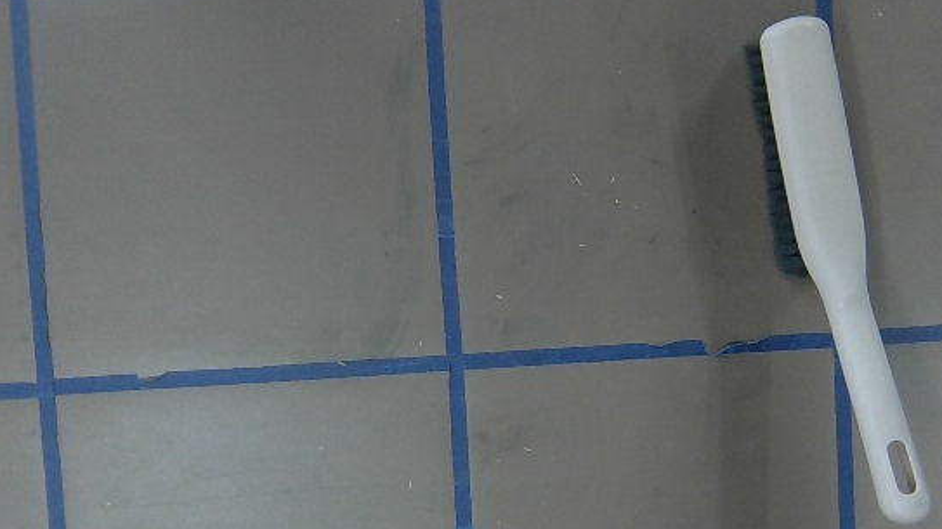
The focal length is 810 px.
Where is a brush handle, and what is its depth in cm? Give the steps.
Pixel: (880, 415)
Edges: (848, 296), (910, 522)
Span in the image = √((910 − 848)² + (522 − 296)²) = 234 px
Actual span ≈ 12.0 cm
Distance from the camera = focal length × actual span ÷ span in the image = 810 × 12.0 ÷ 234 = 41.5 cm
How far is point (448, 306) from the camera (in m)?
0.484
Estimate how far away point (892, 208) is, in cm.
49.1
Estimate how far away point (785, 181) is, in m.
0.446
